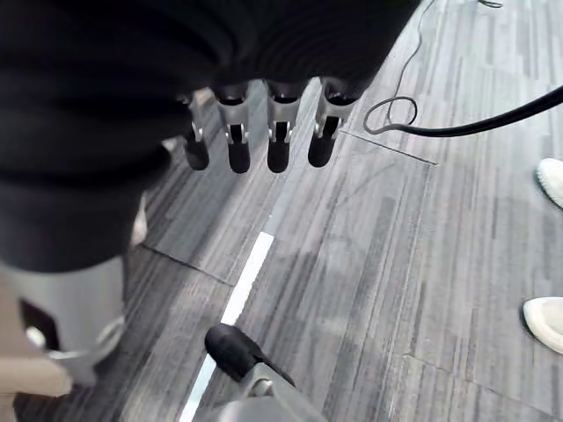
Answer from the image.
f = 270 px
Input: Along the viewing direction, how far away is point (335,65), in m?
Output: 0.07m or so.
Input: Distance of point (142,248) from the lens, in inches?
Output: It's about 22in away.
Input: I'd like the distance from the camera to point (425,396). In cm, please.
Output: Around 49cm.
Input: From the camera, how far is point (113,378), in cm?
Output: Point (113,378) sits about 48cm away.
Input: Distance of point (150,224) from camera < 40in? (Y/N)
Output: Y
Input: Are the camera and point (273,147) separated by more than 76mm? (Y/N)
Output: Y
